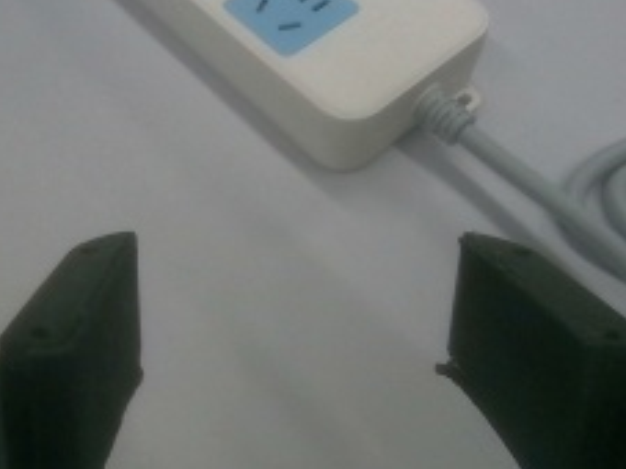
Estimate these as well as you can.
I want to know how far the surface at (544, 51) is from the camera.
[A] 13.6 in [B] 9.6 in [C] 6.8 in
[B]

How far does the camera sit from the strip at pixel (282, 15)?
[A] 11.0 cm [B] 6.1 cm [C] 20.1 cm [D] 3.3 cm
[C]

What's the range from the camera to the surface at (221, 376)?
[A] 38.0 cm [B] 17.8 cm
[B]

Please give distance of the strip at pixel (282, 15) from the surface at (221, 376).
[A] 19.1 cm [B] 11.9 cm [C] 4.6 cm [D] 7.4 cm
[B]

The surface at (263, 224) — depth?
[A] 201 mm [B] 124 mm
[A]

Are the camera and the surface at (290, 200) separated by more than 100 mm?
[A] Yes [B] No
[A]

